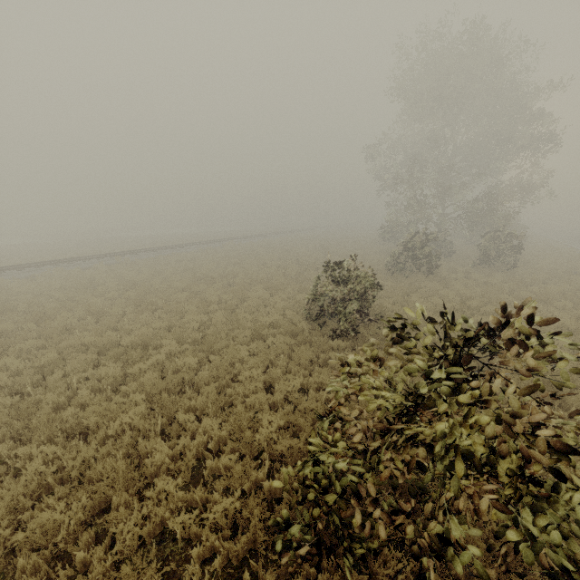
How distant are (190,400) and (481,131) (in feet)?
105

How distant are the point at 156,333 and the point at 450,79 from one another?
87.7 ft

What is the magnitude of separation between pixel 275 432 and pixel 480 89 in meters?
29.1

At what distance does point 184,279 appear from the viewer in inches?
706

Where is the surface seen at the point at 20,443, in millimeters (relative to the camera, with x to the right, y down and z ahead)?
(-5854, 3335, 6297)

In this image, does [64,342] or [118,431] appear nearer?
[118,431]

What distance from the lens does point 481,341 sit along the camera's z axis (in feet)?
11.8

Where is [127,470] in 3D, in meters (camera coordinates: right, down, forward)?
(-2.77, 3.08, 4.94)

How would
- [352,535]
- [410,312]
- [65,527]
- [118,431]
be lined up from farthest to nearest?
1. [118,431]
2. [65,527]
3. [352,535]
4. [410,312]

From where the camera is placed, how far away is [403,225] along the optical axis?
29.3 m

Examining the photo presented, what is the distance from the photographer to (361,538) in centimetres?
343

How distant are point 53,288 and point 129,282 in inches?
155

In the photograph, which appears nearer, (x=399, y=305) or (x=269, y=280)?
(x=399, y=305)

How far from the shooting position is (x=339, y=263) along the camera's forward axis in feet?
33.8

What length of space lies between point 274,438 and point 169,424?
2.76 meters

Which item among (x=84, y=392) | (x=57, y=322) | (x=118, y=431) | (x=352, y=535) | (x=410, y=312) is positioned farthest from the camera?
(x=57, y=322)

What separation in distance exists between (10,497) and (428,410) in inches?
249

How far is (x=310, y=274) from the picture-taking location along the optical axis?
1983 cm

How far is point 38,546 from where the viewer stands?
4.25 m

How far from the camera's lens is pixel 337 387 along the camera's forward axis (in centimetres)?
380

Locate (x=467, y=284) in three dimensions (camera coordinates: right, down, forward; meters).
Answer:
(10.39, -0.35, 17.00)

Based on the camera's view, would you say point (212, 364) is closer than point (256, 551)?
No

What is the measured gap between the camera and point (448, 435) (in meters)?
2.50
